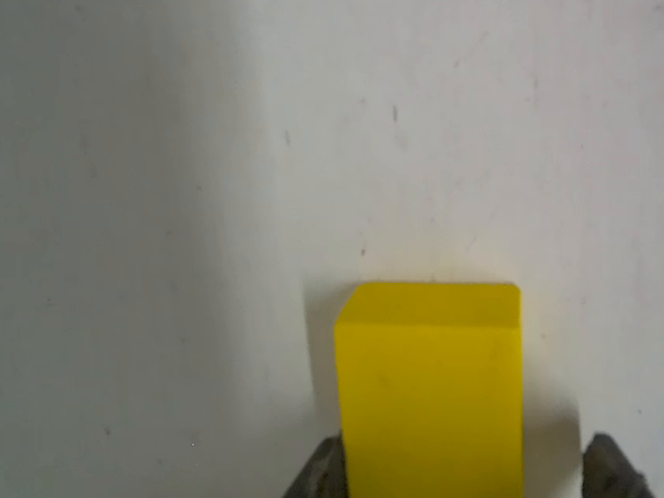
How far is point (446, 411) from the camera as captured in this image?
0.085 metres

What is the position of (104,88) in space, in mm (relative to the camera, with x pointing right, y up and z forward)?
(-39, 28, 105)

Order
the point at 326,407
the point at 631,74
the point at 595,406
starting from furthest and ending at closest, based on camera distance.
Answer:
the point at 326,407
the point at 595,406
the point at 631,74

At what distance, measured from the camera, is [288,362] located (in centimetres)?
11.4

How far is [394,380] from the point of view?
0.284 ft

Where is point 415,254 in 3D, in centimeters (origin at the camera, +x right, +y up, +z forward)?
(1.5, -0.1, 9.6)

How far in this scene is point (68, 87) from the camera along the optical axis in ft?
0.353

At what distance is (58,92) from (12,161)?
1.7 centimetres

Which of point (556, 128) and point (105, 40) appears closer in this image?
point (556, 128)

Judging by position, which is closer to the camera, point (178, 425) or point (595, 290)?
point (595, 290)

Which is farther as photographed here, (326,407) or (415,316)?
(326,407)

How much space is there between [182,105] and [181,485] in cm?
7.9

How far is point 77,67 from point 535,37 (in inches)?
3.19

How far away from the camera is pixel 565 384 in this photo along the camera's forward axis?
3.74 inches

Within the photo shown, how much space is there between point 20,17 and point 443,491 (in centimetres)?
10.6

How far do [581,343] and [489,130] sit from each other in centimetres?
4.1

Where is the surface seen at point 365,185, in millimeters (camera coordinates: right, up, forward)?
(6, 11, 94)

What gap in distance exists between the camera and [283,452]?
122 mm

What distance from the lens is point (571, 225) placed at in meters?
0.084

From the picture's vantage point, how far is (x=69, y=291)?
12.4 cm

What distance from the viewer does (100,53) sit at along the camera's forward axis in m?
0.103

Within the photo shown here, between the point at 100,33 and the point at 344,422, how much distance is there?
0.075 meters

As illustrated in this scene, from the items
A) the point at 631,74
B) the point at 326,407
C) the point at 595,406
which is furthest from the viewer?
the point at 326,407
